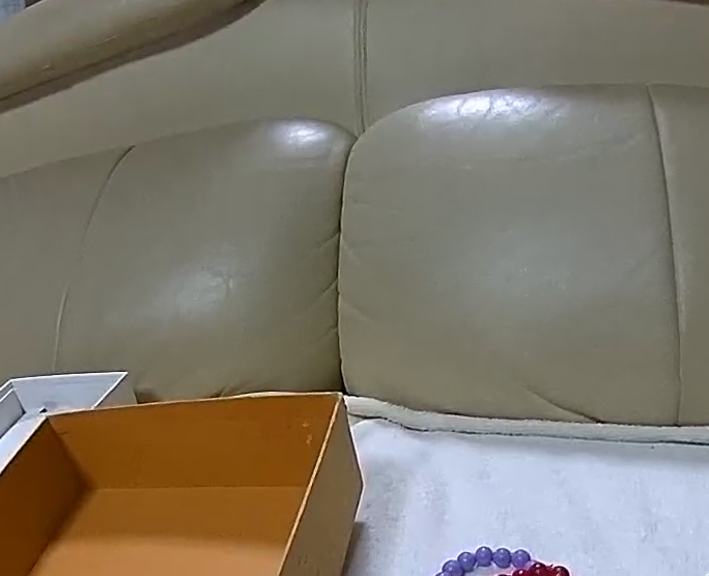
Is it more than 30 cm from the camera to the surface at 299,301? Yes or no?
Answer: yes
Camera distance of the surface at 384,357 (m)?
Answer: 0.463 m
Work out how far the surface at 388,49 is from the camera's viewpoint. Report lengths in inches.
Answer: 24.0 in
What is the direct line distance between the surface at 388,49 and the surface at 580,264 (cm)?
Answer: 32.2 cm
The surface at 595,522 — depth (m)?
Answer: 0.300 m
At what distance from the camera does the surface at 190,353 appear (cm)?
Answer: 49.8 cm
